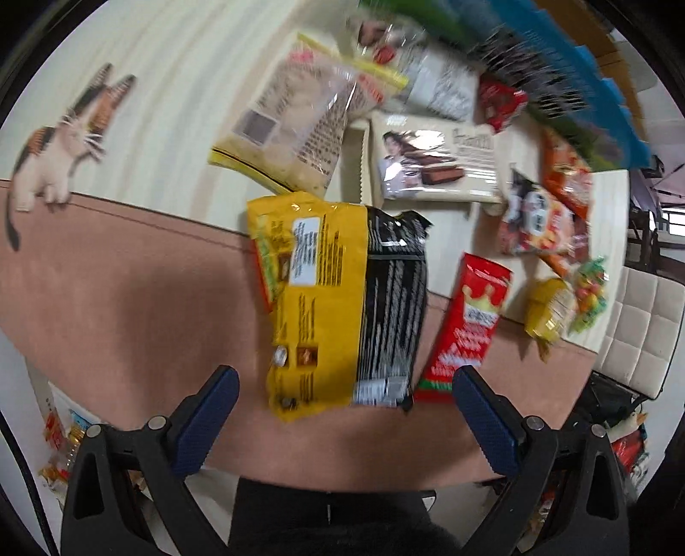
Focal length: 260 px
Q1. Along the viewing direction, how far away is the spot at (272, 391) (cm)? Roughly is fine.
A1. 17

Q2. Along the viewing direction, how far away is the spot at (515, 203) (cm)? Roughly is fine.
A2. 17

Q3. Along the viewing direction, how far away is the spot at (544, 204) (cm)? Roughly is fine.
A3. 16

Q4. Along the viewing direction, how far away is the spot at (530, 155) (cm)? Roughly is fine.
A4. 18

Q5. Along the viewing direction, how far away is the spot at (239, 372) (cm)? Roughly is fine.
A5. 19

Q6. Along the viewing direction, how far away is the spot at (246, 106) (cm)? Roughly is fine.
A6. 15

